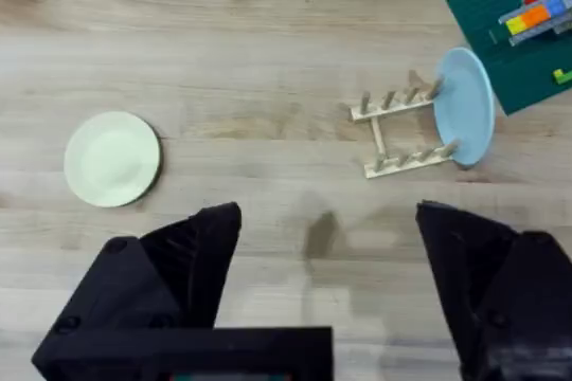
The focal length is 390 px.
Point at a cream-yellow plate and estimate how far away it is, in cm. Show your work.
Position in the image: (113, 159)
Endpoints: (64, 159), (161, 159)
Size in the image = 161 - 64 = 97 px
True size ≈ 12.0 cm
Depth = focal length * true size / size in the image = 390 * 12.0 / 97 = 48.2 cm
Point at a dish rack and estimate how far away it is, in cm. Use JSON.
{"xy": [408, 133], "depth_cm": 44.8}
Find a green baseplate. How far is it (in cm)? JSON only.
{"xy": [534, 53], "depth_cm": 45.0}
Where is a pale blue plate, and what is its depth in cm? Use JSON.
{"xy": [467, 106], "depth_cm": 37.4}
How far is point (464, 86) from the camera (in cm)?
37.1
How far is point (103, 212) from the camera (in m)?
0.45
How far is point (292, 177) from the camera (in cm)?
44.8
